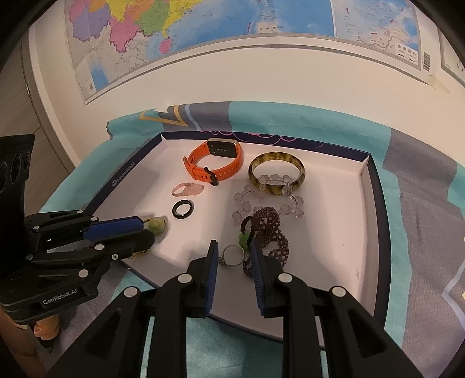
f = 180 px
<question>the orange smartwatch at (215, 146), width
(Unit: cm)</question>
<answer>6.7 centimeters or so.</answer>
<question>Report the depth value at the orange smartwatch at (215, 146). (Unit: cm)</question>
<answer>About 21.8 centimeters.</answer>
